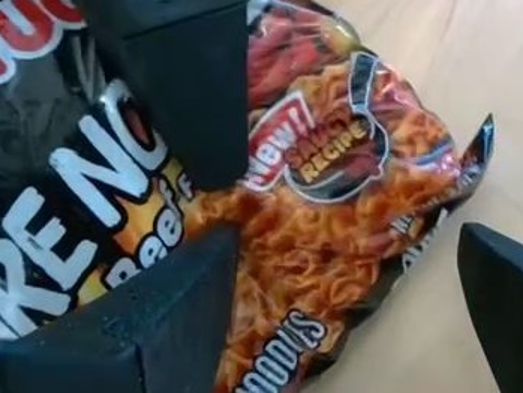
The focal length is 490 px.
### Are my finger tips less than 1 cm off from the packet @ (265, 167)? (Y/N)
N.

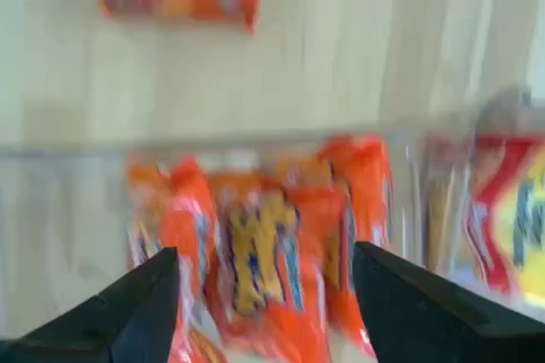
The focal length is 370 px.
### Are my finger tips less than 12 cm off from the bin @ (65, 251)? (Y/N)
N.

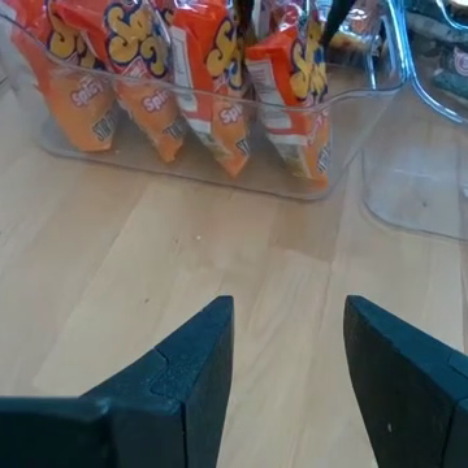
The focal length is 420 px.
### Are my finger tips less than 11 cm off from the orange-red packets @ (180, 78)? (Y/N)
N.

